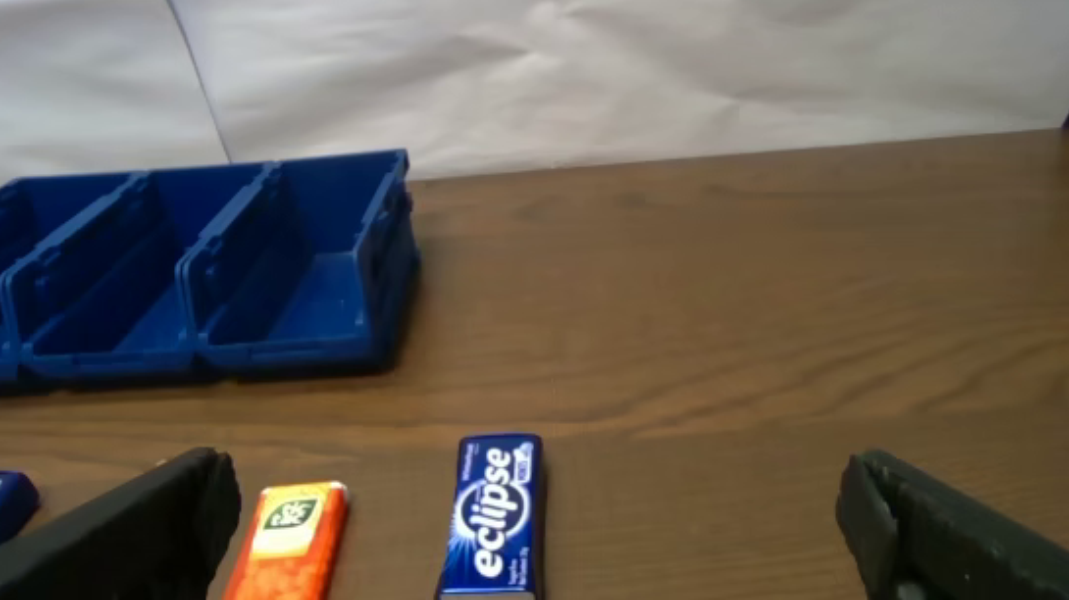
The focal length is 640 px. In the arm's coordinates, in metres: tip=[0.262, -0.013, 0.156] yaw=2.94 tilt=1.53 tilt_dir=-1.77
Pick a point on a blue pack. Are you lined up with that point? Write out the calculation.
Blue pack: at (493, 512)
Where the gripper would land if it went straight down: below the picture
Offset right in the picture ≈ -0.037 m
Offset up in the picture ≈ 0.101 m
Picture right, in the arm's axes = (cos(yaw), sin(yaw)) = (cos(2.94), sin(2.94)) = (-0.980, 0.200)
Picture up, in the arm's axes = (-sin(yaw), cos(yaw)) = (-0.200, -0.980)
Move = offset right · picture right + offset up · picture up = -0.037 · (-0.980, 0.200) + 0.101 · (-0.200, -0.980) = (0.016, -0.106) m
New position = tip + move = (0.262, -0.013) + (0.016, -0.106) = (0.278, -0.119) m
Distance to move = √(0.016² + (-0.106)²) = 0.107 m
Lined up (within 0.02 m)? 0.107 ≥ 0.02, so no
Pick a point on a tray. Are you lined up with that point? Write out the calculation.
Tray: at (181, 277)
Where the gripper would land if it went straight down: below the picture
Offset right in the picture ≈ -0.208 m
Offset up in the picture ≈ 0.212 m
Picture right, in the arm's axes = (cos(yaw), sin(yaw)) = (cos(2.94), sin(2.94)) = (-0.980, 0.200)
Picture up, in the arm's axes = (-sin(yaw), cos(yaw)) = (-0.200, -0.980)
Move = offset right · picture right + offset up · picture up = -0.208 · (-0.980, 0.200) + 0.212 · (-0.200, -0.980) = (0.161, -0.249) m
New position = tip + move = (0.262, -0.013) + (0.161, -0.249) = (0.423, -0.262) m
Distance to move = √(0.161² + (-0.249)²) = 0.297 m
Lined up (within 0.02 m)? 0.297 ≥ 0.02, so no
